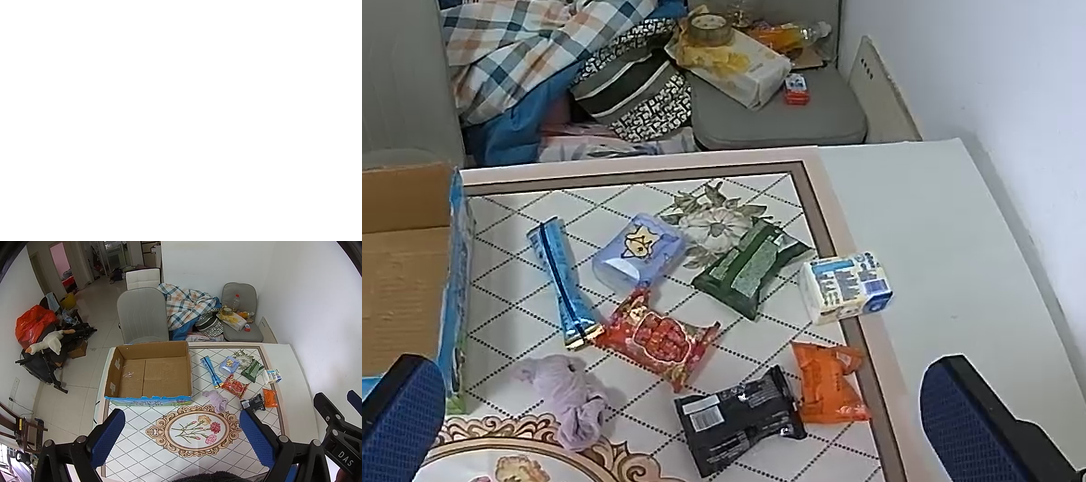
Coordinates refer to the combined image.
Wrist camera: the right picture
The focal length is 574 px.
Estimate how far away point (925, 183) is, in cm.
79.0
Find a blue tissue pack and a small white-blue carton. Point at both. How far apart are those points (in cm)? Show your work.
Blue tissue pack: pixel (638, 263), depth ~ 64.9 cm
Small white-blue carton: pixel (847, 287), depth ~ 62.0 cm
Offset across the image ~ 23.7 cm
Depth offset = 64.9 - 62.0 = 2.9 cm
Straight-line distance = sqrt(offset across the image**2 + depth offset**2) = sqrt(23.7**2 + 2.9**2) = 23.9 cm
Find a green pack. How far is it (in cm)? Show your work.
Position in the image: (747, 267)
Opposite edges: (721, 303), (783, 231)
Size in the image = sqrt((783 - 721)**2 + (303 - 231)**2) = 95 px
Physical size ~ 11.0 cm
Distance from the camera = focal length * physical size / size in the image = 574 * 11.0 / 95 = 66.5 cm
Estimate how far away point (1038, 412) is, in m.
0.567
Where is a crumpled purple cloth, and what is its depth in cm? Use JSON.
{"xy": [571, 397], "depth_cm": 52.2}
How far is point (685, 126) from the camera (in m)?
1.316
